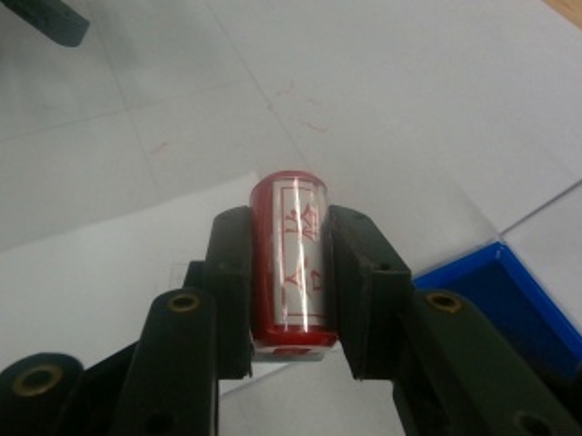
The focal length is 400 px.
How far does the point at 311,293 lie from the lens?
3.44 inches

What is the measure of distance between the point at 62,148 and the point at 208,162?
0.296 ft

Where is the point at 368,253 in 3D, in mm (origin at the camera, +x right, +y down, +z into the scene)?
(15, 7, 80)

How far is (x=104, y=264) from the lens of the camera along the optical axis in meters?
0.20

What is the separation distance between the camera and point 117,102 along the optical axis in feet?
0.84

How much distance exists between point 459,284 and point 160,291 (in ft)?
0.49

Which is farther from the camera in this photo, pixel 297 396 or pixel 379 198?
pixel 379 198

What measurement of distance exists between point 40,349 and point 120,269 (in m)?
0.05

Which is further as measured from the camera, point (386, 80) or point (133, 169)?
point (386, 80)

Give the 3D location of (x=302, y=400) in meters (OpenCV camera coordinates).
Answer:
(0.005, 0.082, 0.178)

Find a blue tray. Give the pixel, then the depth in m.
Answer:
[506,295], 0.206 m

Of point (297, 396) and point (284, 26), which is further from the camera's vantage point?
point (284, 26)

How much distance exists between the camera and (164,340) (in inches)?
2.32

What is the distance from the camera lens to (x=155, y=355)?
56mm

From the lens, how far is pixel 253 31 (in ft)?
1.02

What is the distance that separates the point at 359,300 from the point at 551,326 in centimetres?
17.0

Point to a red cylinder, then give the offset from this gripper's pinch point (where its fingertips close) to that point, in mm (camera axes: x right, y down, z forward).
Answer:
[291, 260], offset (2, 3, -23)

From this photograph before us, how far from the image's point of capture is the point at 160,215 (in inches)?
8.43

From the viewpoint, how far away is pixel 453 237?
0.24m
